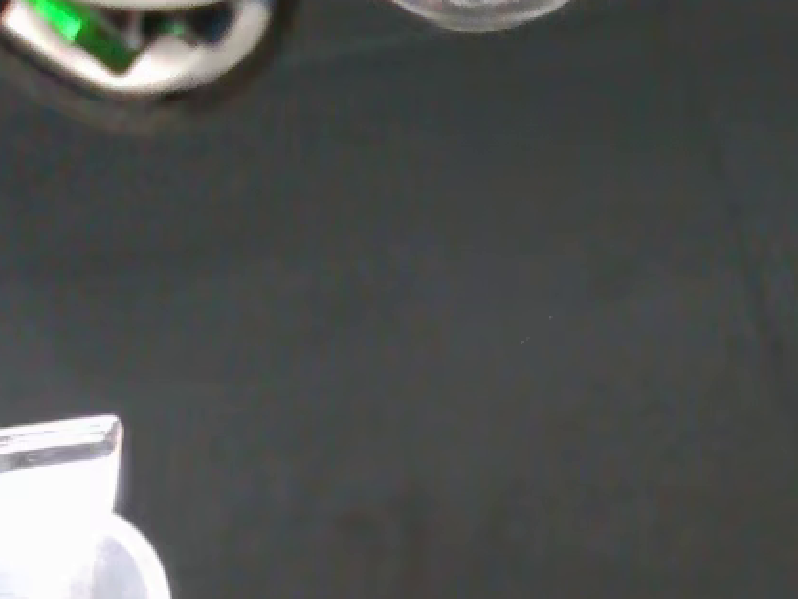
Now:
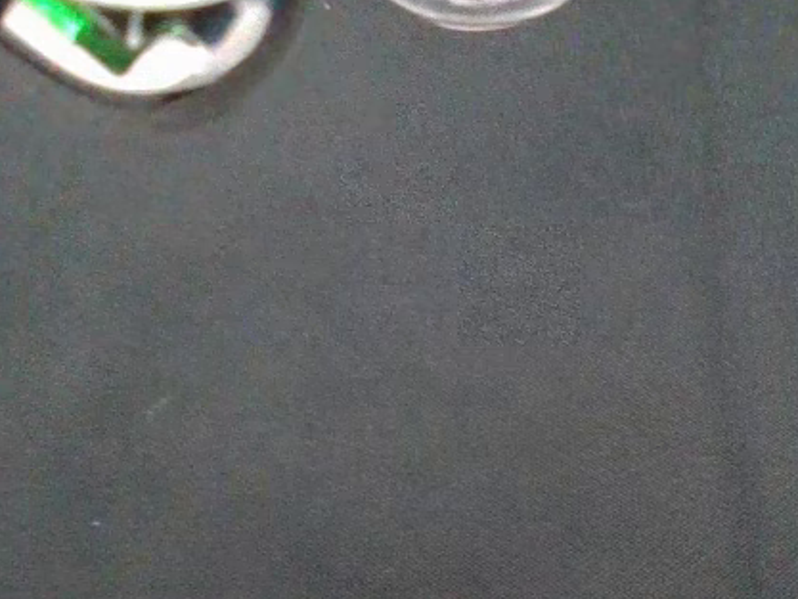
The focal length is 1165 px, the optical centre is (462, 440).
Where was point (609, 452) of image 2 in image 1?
[766, 499]
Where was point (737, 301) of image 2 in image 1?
out of view
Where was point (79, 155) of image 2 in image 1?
[452, 417]
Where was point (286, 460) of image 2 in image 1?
[593, 537]
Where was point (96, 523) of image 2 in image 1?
[507, 585]
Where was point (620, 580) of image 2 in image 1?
[787, 561]
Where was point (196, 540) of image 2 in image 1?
[557, 584]
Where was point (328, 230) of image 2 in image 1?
[587, 423]
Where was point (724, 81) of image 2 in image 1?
[788, 295]
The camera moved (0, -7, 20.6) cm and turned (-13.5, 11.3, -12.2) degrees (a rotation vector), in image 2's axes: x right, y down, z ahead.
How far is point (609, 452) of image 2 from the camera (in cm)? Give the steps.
Match in image 1: (766, 499)
Lens distortion: small
Corrected for the turn = (766, 499) rotated by (13.5, -11.3, 12.2) degrees = (542, 264)
Disparity in y = 264 - 452 = -188 px
Pixels from centre = 264 - 440 = -176 px
Depth = (focal length · move down - pixels from centre · move ahead) / disparity = (1165 · (-7) - (-176) · 20.6) / (-188) = (-8155 - (-3625.6)) / (-188) = -4529.4 / (-188) = 24.1 cm
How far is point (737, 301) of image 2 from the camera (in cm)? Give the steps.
Match in image 1: out of view, so can't triangulate
Depth ≈ 25.7 cm
